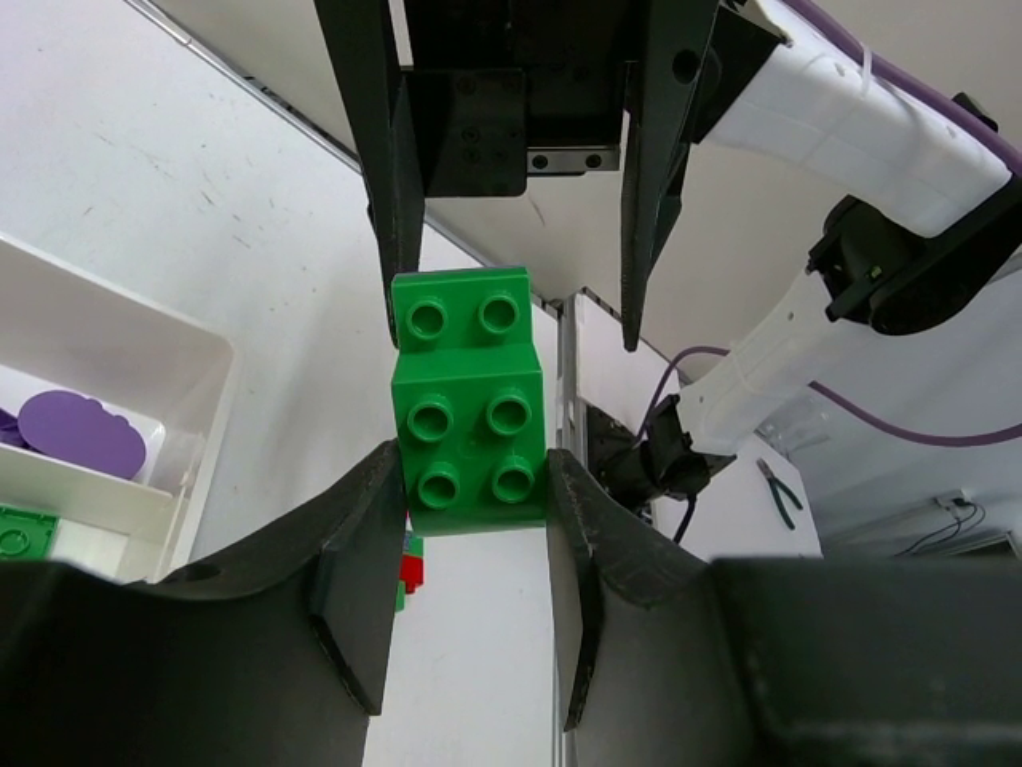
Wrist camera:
Query: how far is it the white tray located at (75, 334) to the green lego located at (467, 387)
Round it.
Result: 12 inches.
Query: Would you say the green lego located at (467, 387) is wider than 0.8 inches? Yes or no?
Result: Yes.
Query: whats closer to the camera the white tray located at (75, 334) or the green lego located at (467, 387)
Result: The green lego.
